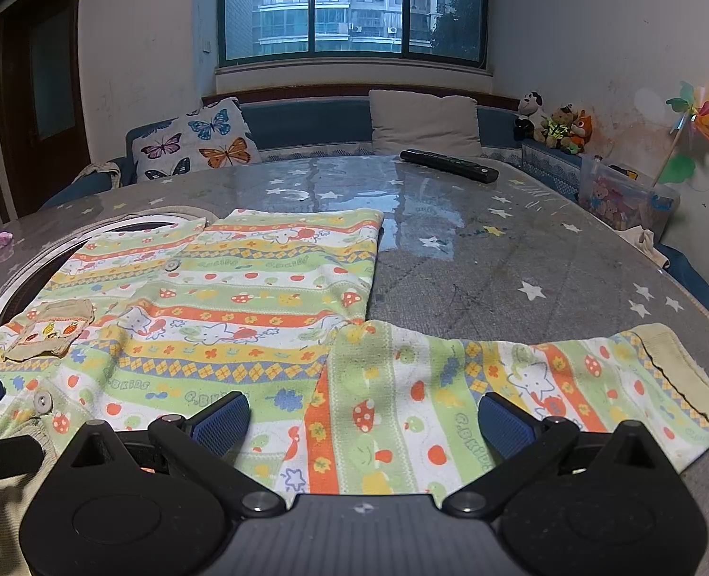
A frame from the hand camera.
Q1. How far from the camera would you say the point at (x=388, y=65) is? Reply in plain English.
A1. 7.1 ft or so.

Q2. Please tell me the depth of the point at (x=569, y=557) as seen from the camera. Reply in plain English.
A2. Roughly 0.1 ft from the viewpoint.

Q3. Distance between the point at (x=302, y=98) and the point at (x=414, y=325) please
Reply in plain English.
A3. The distance is about 6.3 ft.

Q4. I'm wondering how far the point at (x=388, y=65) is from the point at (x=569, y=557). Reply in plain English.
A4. It's about 8.9 ft.

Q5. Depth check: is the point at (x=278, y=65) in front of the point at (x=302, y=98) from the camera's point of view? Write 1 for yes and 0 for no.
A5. 0

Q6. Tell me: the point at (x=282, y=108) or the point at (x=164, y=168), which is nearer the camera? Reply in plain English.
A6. The point at (x=164, y=168) sits closer.

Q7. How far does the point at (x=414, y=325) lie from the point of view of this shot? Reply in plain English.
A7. 0.7 ft from the camera.

